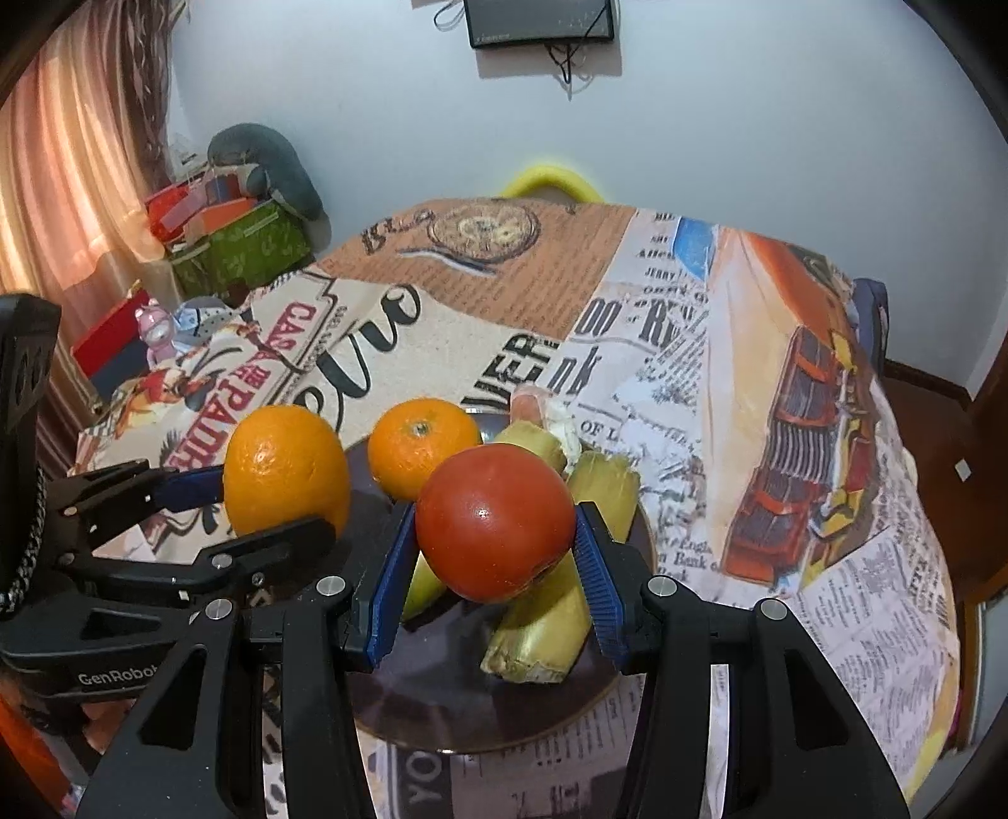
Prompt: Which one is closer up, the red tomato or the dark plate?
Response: The red tomato.

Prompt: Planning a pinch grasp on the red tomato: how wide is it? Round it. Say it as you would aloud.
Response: Four centimetres.

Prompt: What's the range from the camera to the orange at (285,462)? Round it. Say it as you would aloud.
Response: Thirteen centimetres.

